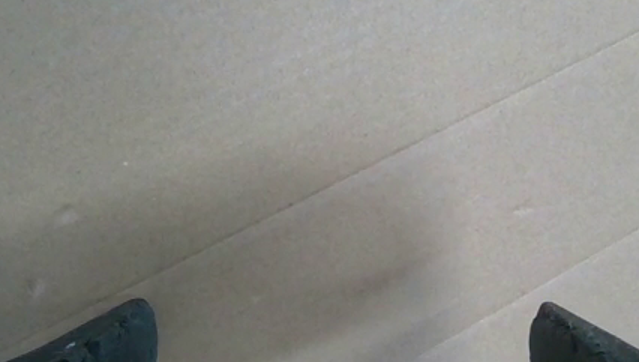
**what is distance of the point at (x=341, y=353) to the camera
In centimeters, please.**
17.1

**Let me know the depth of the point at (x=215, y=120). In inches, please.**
5.7

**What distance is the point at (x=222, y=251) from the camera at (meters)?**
0.153

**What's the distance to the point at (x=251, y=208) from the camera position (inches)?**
6.0

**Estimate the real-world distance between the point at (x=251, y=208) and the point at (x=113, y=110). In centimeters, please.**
3.7

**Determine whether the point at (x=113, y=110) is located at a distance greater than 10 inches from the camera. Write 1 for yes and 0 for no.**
0

